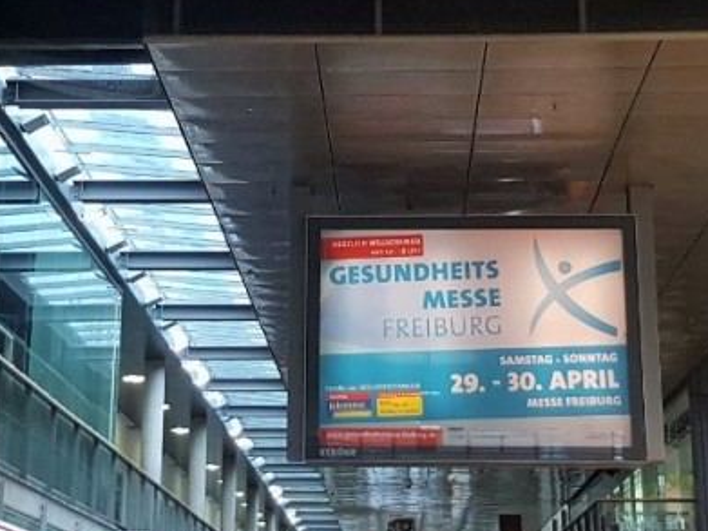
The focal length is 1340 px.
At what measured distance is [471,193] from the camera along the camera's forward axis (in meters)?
10.8

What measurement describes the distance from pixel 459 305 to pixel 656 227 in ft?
9.28

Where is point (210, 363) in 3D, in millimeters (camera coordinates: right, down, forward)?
(-2596, 1774, 24194)

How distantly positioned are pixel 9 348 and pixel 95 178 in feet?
9.46

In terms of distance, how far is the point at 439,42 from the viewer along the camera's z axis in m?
8.31

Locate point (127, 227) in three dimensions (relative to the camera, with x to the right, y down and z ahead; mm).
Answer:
(-2806, -472, 16539)

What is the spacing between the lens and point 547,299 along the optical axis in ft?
29.9

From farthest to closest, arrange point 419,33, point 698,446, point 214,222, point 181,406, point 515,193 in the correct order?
point 181,406, point 698,446, point 214,222, point 515,193, point 419,33

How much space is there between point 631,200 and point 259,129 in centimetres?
303

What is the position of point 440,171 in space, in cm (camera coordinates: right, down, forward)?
(66, -72, 1032)

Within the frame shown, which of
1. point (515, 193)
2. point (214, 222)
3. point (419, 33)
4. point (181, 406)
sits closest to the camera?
point (419, 33)

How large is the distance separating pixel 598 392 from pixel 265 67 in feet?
9.93

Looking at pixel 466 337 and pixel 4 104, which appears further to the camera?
pixel 4 104

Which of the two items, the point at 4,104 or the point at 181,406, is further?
the point at 181,406

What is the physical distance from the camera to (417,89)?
8928mm

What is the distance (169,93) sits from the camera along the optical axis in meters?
8.89

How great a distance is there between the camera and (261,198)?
10.7 meters

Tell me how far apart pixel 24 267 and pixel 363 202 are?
406 cm

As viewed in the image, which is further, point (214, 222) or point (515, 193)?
point (214, 222)

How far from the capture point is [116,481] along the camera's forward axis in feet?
58.2

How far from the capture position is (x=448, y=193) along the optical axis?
35.3ft

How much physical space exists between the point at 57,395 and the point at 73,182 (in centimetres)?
238

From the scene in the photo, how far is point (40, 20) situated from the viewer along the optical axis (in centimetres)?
1007
